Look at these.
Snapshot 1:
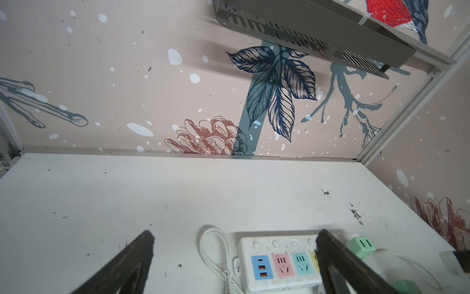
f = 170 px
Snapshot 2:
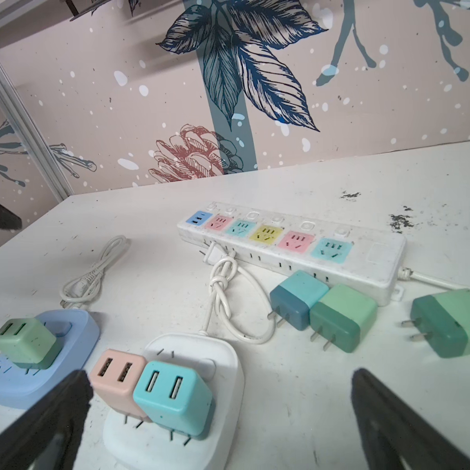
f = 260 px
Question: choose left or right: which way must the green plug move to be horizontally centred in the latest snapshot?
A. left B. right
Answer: B

